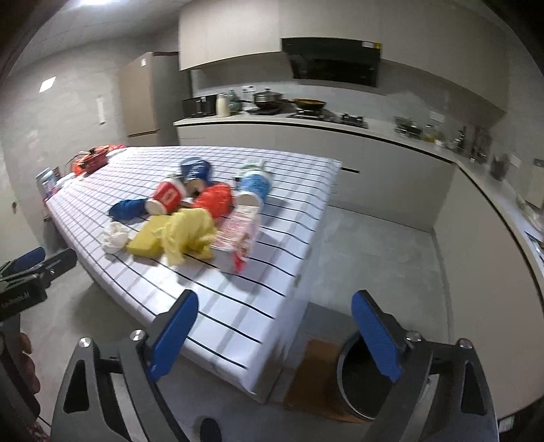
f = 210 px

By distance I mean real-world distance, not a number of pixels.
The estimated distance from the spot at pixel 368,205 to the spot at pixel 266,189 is 164 cm.
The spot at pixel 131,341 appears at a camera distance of 6 cm.
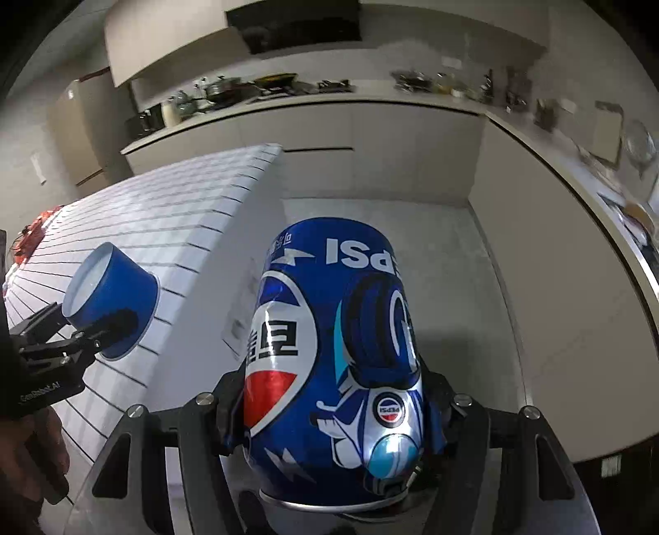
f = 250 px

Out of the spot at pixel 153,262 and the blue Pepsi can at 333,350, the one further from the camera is the spot at pixel 153,262.
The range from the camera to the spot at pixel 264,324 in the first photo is 24 cm.
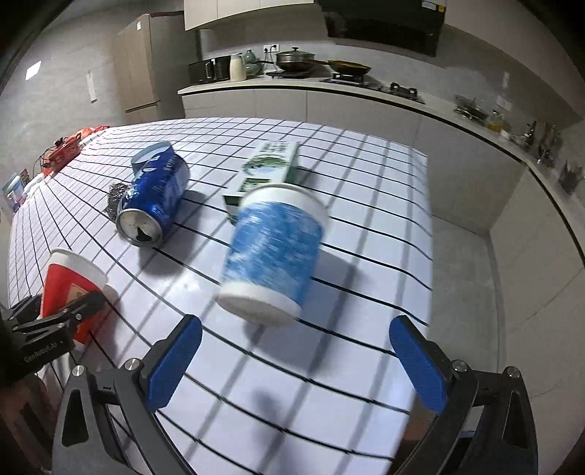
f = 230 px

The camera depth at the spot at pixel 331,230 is 22 cm.
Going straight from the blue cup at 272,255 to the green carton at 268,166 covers 14 cm.
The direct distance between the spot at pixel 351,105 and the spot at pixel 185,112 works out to 155 cm.
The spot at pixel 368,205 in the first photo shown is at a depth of 179 cm.
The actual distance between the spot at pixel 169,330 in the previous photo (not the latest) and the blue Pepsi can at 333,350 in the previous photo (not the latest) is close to 24 cm.
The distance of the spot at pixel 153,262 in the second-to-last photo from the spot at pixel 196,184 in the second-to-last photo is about 22 cm.
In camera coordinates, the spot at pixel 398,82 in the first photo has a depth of 132 cm.
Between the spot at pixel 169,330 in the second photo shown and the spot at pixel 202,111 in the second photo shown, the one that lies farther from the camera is the spot at pixel 202,111 in the second photo shown.
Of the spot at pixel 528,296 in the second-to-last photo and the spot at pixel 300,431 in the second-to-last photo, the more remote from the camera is the spot at pixel 528,296 in the second-to-last photo.
